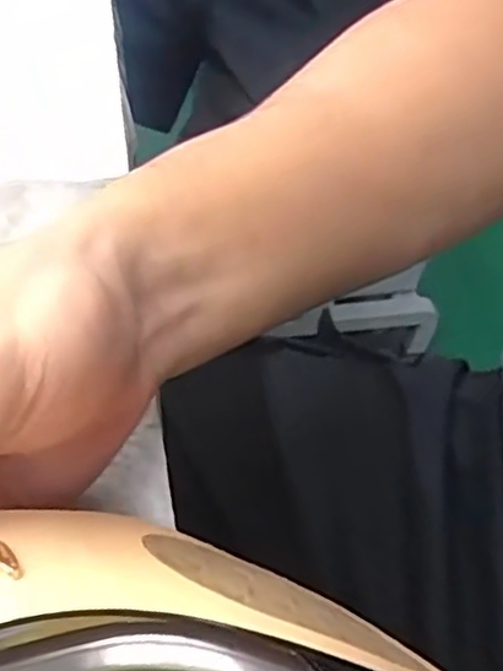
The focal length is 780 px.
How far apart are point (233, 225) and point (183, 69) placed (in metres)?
0.796

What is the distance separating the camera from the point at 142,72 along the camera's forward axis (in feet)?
3.131

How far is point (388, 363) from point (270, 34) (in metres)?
0.464

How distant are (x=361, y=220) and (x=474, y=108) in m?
0.065

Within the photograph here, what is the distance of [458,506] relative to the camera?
1.409 feet

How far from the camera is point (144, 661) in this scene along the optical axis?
0.558 feet

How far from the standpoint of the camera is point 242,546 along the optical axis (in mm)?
426

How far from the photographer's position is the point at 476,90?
32.2 centimetres

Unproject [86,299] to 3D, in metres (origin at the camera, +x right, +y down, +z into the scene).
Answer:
(-0.043, -0.009, 0.201)

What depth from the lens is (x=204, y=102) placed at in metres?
0.819

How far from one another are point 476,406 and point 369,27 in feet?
0.655

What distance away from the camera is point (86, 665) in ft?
0.548

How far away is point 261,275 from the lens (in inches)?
10.69

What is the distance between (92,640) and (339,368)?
318 mm

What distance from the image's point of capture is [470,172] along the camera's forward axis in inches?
12.91

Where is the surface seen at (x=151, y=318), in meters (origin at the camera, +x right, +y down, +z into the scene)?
(-0.032, -0.005, 0.243)

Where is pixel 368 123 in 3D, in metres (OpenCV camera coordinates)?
(0.040, -0.074, 0.300)

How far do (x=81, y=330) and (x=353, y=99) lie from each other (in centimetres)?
15.7
